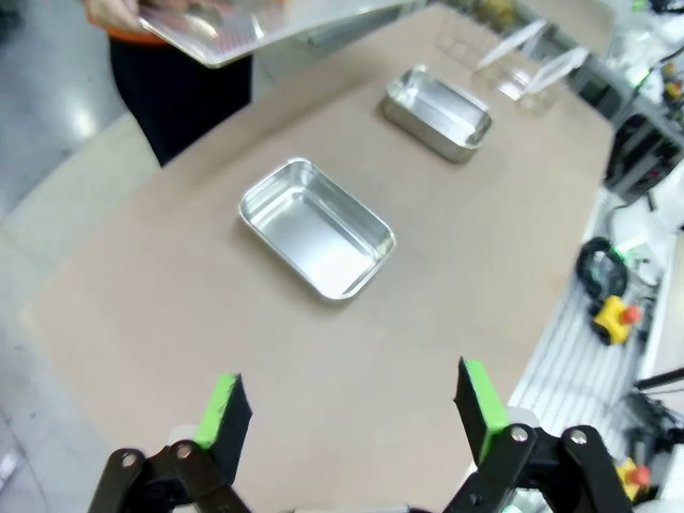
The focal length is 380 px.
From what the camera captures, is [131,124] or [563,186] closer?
[563,186]

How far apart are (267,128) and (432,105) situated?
0.307m

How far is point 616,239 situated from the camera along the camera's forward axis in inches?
31.01

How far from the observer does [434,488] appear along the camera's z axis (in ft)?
1.400

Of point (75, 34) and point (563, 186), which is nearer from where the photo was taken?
point (563, 186)

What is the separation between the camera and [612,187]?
5.597ft

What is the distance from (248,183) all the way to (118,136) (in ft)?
4.516

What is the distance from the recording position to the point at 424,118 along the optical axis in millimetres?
647

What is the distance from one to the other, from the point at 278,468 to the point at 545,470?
39.0 centimetres

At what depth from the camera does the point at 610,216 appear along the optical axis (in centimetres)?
82.1

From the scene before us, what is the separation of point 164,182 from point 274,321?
0.266 m

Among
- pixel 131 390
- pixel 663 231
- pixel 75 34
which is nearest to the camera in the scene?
pixel 131 390

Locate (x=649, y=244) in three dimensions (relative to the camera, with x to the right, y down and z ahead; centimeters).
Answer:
(71.6, -7.7, 72.7)

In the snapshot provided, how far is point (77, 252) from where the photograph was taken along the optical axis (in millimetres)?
446

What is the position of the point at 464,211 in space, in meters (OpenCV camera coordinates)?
(0.183, -0.104, 0.592)

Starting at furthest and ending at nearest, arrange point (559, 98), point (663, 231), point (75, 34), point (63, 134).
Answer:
1. point (75, 34)
2. point (63, 134)
3. point (559, 98)
4. point (663, 231)

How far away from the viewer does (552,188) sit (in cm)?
66.0

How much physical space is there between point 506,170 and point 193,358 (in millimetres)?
598

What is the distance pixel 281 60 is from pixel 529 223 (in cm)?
175.3

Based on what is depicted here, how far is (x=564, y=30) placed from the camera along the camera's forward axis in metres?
1.157

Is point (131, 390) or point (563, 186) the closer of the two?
point (131, 390)

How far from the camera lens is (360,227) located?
523 mm

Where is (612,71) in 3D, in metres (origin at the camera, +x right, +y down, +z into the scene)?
(1.173, -0.916, 1.262)
